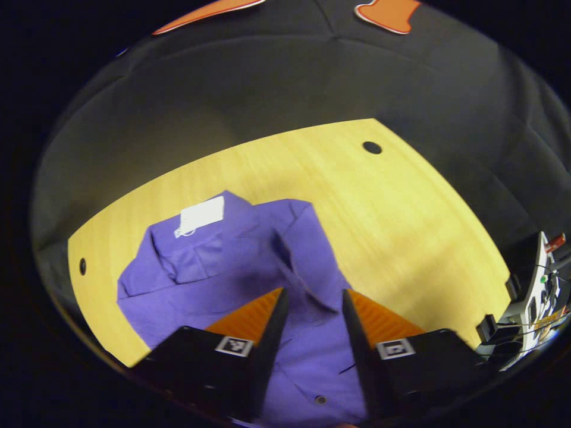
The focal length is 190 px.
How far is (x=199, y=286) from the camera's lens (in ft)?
0.767

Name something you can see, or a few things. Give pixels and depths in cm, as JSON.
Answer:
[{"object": "purple shirt", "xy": [245, 267], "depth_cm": 27.1}]

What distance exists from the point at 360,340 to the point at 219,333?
75mm

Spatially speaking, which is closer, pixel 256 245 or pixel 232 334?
pixel 232 334

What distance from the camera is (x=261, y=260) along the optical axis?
0.285 m

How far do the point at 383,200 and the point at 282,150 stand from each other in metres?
0.259

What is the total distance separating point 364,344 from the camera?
0.227ft

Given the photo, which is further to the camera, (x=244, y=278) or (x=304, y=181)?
(x=304, y=181)

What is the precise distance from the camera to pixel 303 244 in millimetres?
313

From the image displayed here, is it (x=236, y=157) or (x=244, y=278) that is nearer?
(x=244, y=278)

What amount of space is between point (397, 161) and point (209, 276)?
0.505 m

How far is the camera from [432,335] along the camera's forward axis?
51 millimetres

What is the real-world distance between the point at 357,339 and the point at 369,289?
21.9cm

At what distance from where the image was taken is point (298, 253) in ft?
0.996

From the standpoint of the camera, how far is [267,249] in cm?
29.7

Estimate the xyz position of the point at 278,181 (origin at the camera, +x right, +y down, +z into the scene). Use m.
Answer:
(-0.016, -0.075, 0.377)

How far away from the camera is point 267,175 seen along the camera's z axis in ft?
1.248

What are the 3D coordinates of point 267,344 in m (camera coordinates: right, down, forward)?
(-0.012, 0.073, 0.074)
